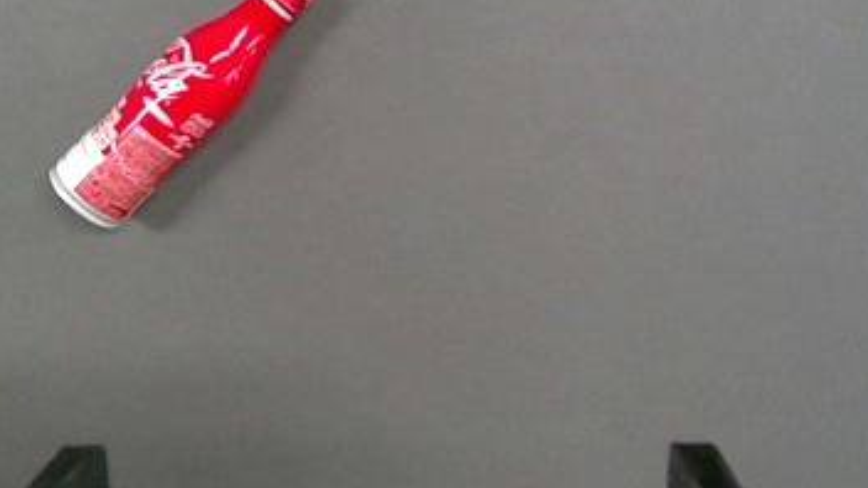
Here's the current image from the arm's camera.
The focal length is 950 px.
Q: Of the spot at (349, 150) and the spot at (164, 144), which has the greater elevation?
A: the spot at (164, 144)
